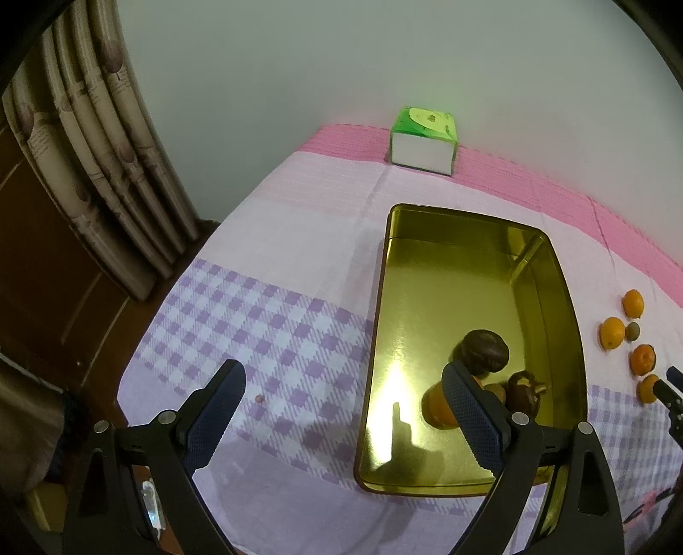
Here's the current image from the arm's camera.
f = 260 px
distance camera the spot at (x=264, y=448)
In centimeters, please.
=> 16.9 cm.
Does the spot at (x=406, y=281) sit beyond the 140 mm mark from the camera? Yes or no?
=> Yes.
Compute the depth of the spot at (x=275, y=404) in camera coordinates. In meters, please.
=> 0.188 m.
